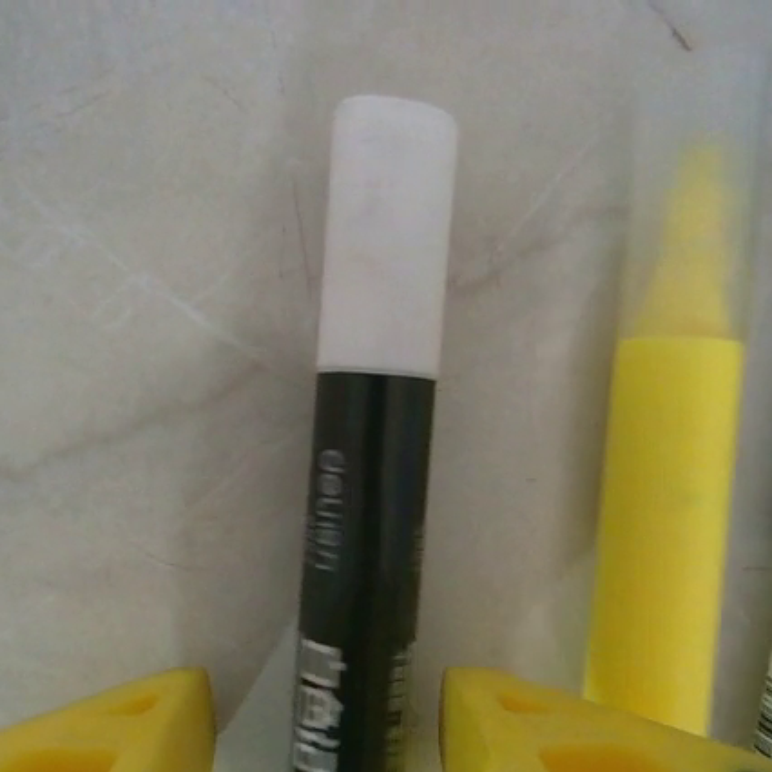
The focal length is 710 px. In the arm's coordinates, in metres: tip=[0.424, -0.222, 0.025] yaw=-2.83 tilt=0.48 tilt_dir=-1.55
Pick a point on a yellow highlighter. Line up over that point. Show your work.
Yellow highlighter: at (667, 508)
Where the gripper would land: (325, 706)
Error right in the image: about 0.041 m
Error up in the image: about 0.027 m
Image right, in the arm's axes = (cos(yaw), sin(yaw)) = (cos(-2.83), sin(-2.83)) = (-0.952, -0.307)
Image up, in the arm's axes = (-sin(yaw), cos(yaw)) = (0.307, -0.952)
Move = error right * image right + error up * image up = 0.041 * (-0.952, -0.307) + 0.027 * (0.307, -0.952) = (-0.031, -0.038) m
Target = tip + move = (0.424, -0.222) + (-0.031, -0.038) = (0.393, -0.260) m
Length of the move = sqrt((-0.031)^2 + (-0.038)^2) = 0.049 m
Lined up before moving (within 0.02 m)? 0.049 >= 0.02, so no
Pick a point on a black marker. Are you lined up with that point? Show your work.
Black marker: at (357, 600)
Where the gripper would land: (325, 706)
Error right in the image: about 0.001 m
Error up in the image: about 0.017 m
Image right, in the arm's axes = (cos(yaw), sin(yaw)) = (cos(-2.83), sin(-2.83)) = (-0.952, -0.307)
Image up, in the arm's axes = (-sin(yaw), cos(yaw)) = (0.307, -0.952)
Move = error right * image right + error up * image up = 0.001 * (-0.952, -0.307) + 0.017 * (0.307, -0.952) = (0.004, -0.016) m
Target = tip + move = (0.424, -0.222) + (0.004, -0.016) = (0.428, -0.238) m
Length of the move = sqrt(0.004^2 + (-0.016)^2) = 0.016 m
Lined up (within 0.02 m)? 0.016 < 0.02, so yes
